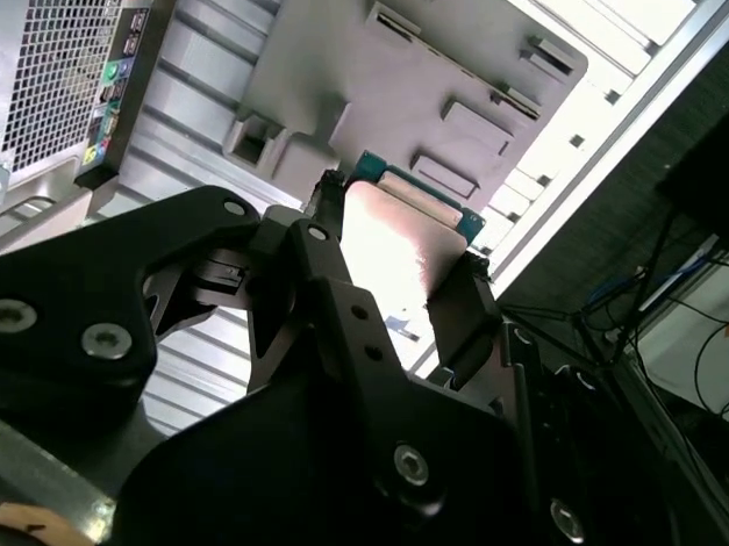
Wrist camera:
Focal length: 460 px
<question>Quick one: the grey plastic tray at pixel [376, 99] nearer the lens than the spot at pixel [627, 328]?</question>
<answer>Yep</answer>
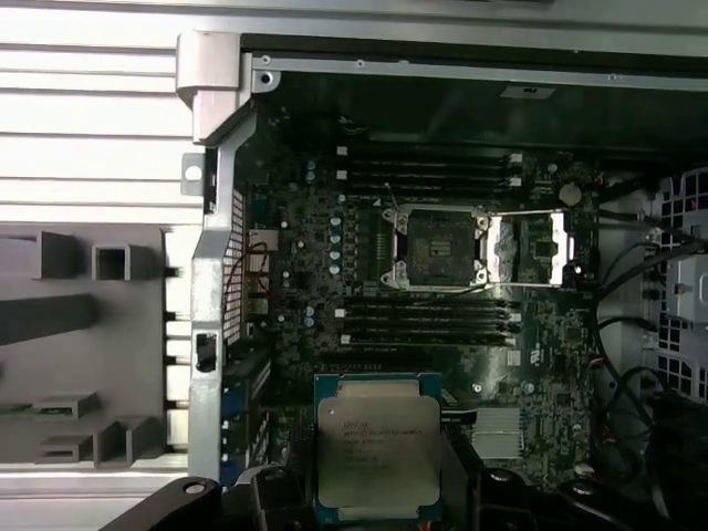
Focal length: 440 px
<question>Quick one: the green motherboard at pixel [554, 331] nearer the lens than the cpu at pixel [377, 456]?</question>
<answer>Nope</answer>
